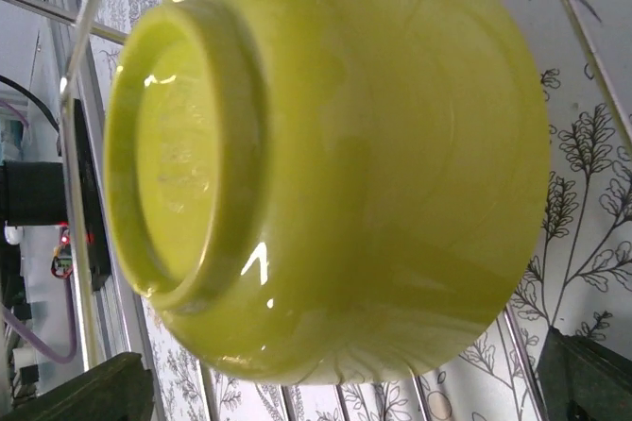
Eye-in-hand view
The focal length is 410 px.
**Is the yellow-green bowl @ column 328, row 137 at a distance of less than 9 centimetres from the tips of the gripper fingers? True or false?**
true

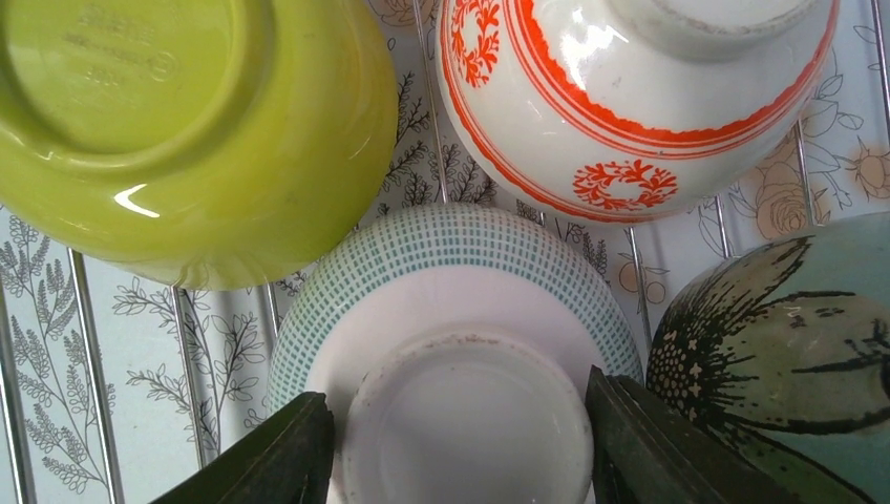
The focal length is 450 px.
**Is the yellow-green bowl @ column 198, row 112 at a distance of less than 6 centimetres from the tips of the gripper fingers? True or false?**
false

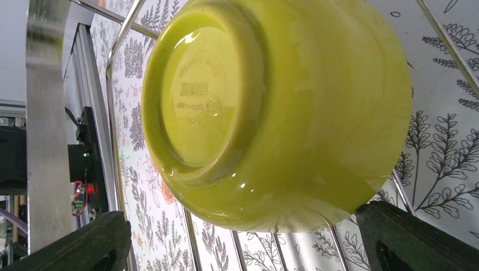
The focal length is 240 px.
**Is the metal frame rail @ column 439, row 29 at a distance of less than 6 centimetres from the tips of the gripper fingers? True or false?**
false

